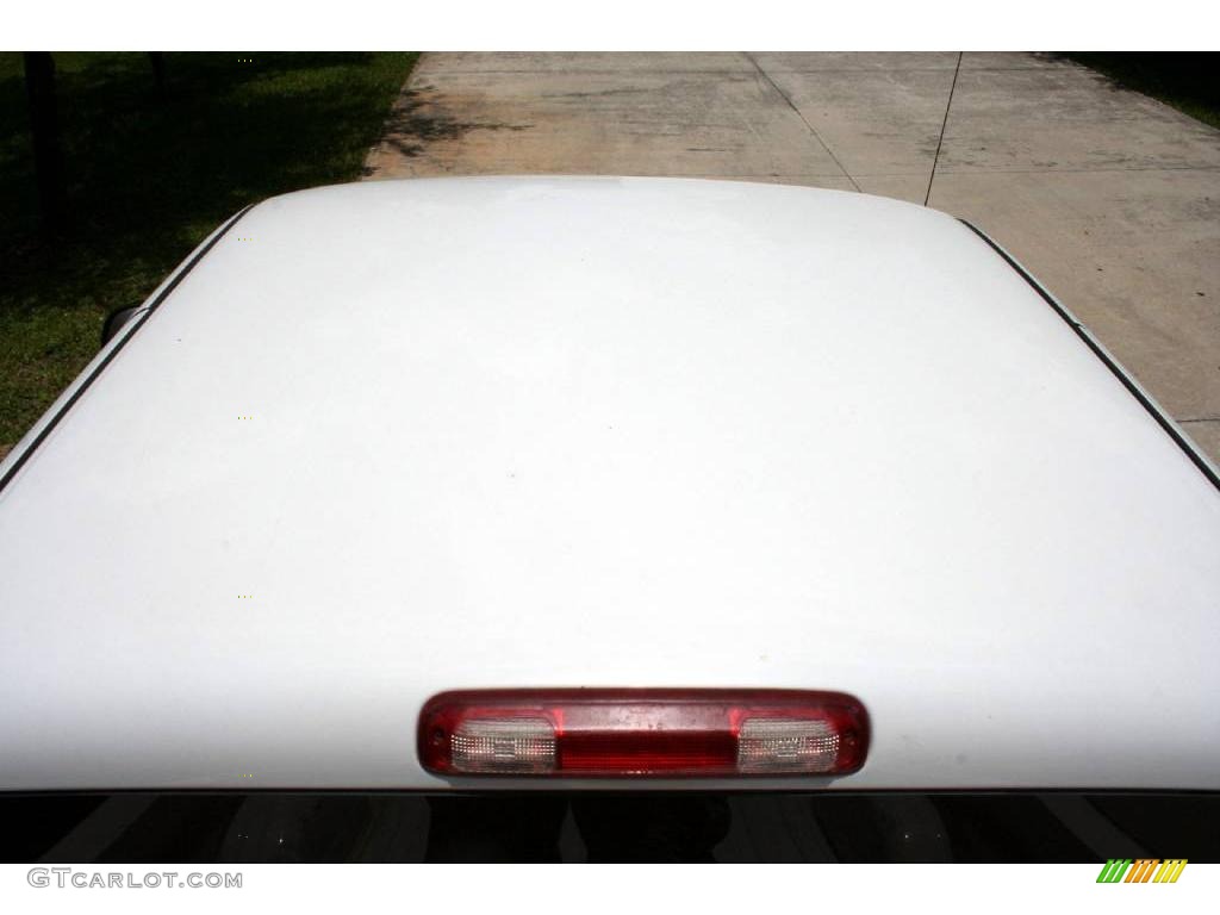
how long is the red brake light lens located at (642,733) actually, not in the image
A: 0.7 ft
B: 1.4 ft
B: 1.4 ft
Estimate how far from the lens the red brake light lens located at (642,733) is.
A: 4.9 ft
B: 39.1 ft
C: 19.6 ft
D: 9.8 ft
A: 4.9 ft
